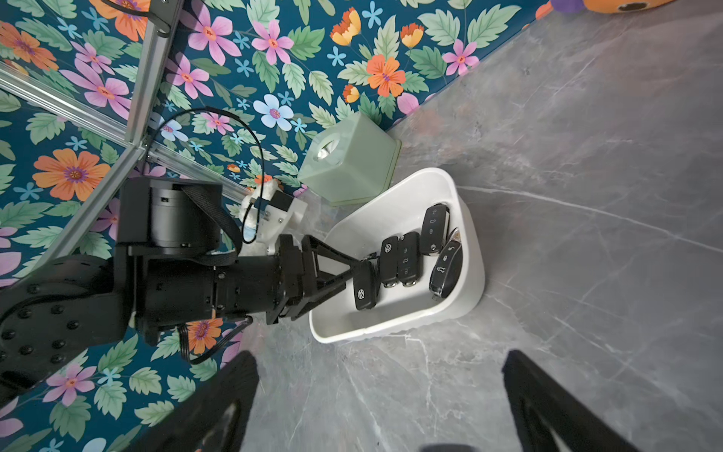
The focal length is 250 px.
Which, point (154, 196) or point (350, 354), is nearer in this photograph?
point (154, 196)

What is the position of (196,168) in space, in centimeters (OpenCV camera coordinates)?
(-52.9, -14.6, 76.1)

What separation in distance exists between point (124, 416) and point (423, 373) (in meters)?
0.69

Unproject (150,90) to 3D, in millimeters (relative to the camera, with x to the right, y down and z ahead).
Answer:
(-463, -251, 528)

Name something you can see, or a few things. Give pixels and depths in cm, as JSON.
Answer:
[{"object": "black car key", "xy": [364, 285], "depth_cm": 35.1}, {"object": "box", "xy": [473, 251], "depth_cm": 23.8}]

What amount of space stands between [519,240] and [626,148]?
4.50 inches

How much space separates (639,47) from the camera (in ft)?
0.82

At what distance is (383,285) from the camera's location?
0.35m

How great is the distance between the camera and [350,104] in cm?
54.1

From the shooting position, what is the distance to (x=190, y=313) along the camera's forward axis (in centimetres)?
20.6

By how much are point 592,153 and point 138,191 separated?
1.265 ft

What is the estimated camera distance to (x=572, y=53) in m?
0.30

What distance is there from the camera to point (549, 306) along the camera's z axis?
220 millimetres

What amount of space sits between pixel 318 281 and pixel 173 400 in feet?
2.16

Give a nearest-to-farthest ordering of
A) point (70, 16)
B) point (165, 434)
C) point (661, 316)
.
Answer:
1. point (165, 434)
2. point (661, 316)
3. point (70, 16)

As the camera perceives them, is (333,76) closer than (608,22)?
No

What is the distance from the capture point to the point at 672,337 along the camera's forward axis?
166 millimetres

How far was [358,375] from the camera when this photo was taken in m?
0.33
